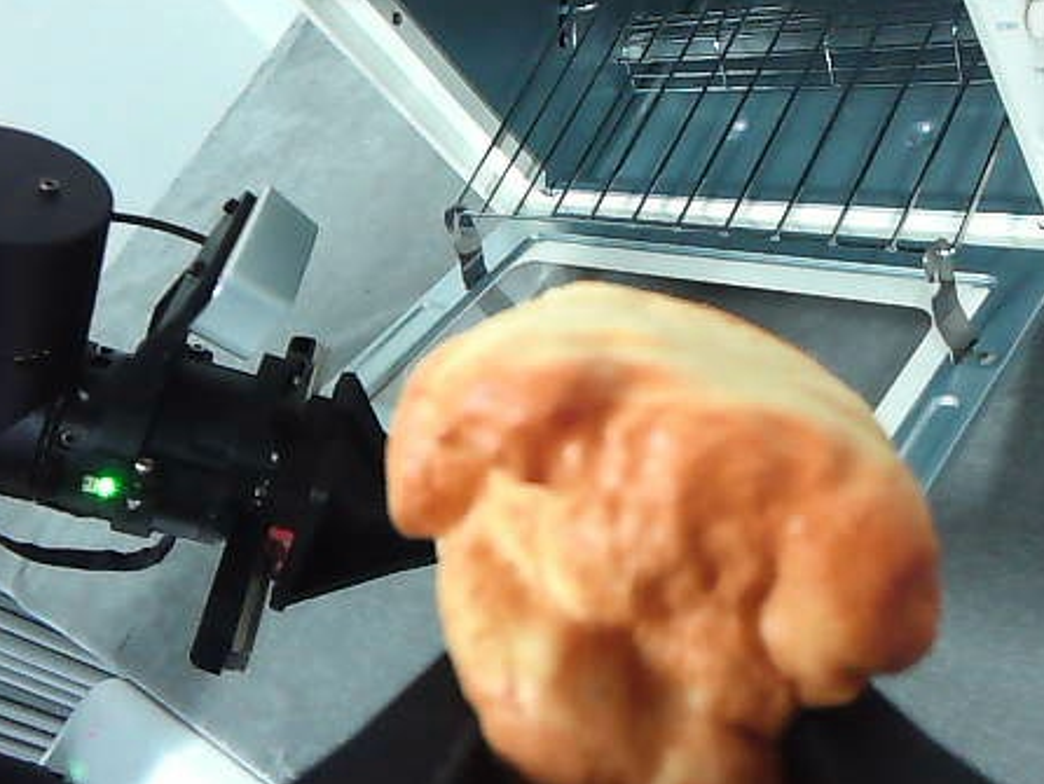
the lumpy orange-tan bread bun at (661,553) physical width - 4.1 centimetres
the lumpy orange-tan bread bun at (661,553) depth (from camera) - 7.9 centimetres
